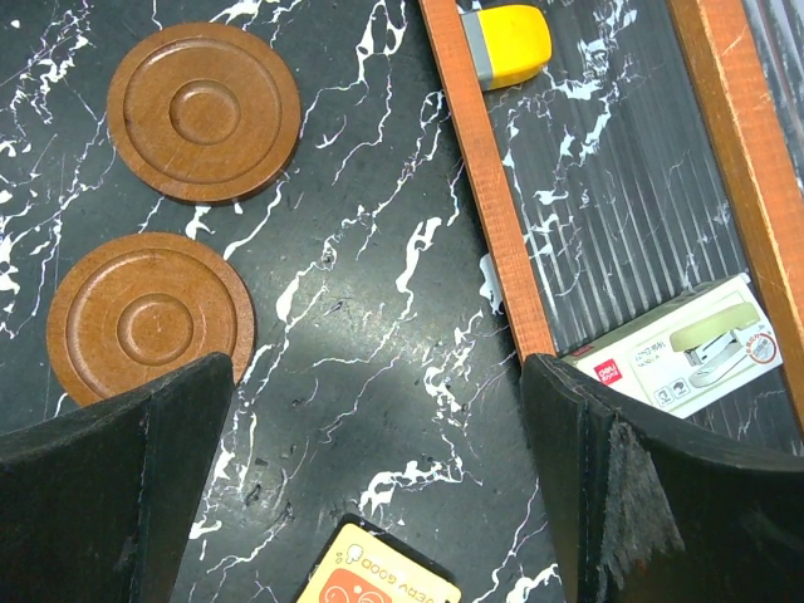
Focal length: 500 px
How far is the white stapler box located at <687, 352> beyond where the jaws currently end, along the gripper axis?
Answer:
70 mm
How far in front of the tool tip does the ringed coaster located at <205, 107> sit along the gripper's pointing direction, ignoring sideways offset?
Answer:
196 mm
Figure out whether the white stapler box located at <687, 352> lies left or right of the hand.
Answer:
right
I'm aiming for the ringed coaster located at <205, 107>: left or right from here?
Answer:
left
